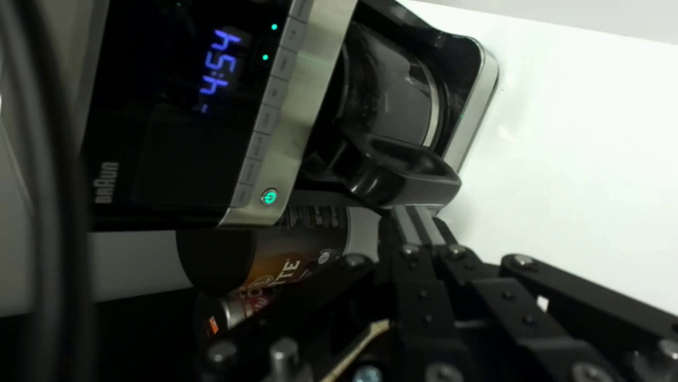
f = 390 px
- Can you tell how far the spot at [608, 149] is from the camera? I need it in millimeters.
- 315 mm
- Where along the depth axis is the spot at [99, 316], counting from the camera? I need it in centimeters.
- 48.3 cm
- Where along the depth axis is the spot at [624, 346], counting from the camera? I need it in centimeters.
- 9.9 cm
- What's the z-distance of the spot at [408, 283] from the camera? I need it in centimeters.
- 10.5 cm
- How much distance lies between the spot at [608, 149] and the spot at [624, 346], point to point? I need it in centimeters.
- 27.2 cm
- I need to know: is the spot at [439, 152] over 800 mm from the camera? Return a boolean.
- false
